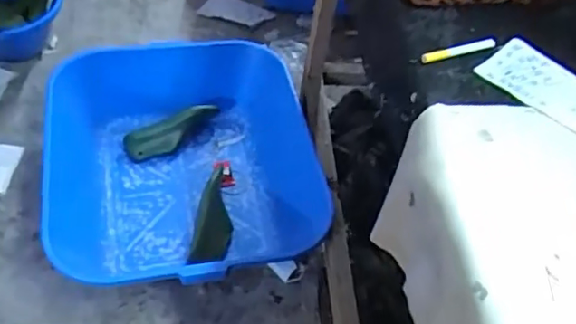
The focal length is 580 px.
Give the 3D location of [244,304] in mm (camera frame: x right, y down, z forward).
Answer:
(-84, 279, 1131)

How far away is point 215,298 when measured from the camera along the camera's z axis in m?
1.130

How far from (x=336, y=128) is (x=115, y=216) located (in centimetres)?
53.4

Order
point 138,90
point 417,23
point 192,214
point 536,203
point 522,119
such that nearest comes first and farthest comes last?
1. point 536,203
2. point 522,119
3. point 417,23
4. point 192,214
5. point 138,90

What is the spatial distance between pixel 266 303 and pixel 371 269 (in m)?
0.226

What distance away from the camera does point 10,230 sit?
1.176 m

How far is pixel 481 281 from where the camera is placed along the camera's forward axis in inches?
15.43

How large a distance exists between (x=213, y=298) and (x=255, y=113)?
0.513 meters

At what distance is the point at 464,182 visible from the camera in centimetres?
44.3

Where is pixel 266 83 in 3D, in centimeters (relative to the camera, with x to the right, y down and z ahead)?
(-5.3, -19.4, 143.0)

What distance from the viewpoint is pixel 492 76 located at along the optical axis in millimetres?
539

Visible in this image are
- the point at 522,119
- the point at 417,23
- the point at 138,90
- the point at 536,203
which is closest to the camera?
the point at 536,203

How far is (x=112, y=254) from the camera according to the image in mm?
1168

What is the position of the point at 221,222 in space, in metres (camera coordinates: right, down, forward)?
(-0.139, 0.126, 1.206)

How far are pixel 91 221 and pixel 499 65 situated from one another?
903 mm

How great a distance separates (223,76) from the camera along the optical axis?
1.420 m

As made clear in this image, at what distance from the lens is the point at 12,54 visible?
1.557 meters

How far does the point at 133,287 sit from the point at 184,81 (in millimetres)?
525

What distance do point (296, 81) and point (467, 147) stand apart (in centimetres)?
102.3

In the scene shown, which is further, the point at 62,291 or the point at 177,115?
the point at 177,115

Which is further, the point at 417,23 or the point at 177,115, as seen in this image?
the point at 177,115

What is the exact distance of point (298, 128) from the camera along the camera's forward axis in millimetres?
1373

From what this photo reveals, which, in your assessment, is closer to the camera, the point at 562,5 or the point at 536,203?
the point at 536,203
